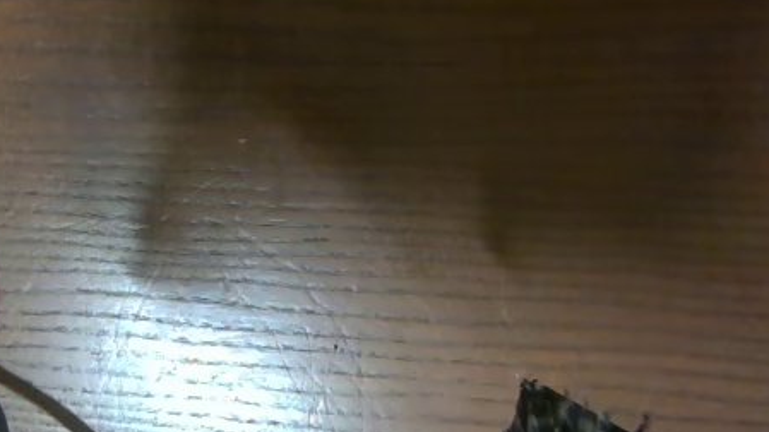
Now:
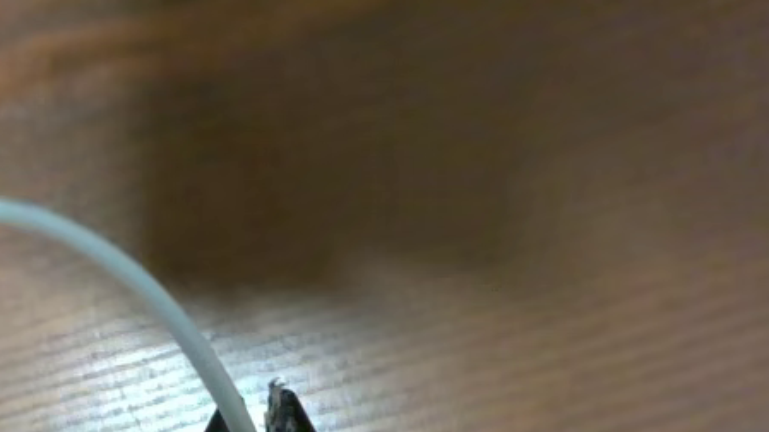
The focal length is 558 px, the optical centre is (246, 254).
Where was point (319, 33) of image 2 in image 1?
out of view
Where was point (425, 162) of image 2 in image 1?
out of view
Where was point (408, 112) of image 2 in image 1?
out of view
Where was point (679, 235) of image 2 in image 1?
out of view
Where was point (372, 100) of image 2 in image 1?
out of view
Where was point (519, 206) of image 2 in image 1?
out of view
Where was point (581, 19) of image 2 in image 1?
out of view
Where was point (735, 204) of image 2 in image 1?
out of view
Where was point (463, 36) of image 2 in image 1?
out of view
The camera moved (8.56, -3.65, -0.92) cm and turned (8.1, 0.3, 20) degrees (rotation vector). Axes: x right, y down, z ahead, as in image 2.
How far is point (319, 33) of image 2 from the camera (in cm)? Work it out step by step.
Same point in image 1: out of view, so can't triangulate
Depth: about 12.2 cm
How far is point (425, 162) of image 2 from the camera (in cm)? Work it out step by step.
Same point in image 1: out of view, so can't triangulate
Depth: about 12.5 cm
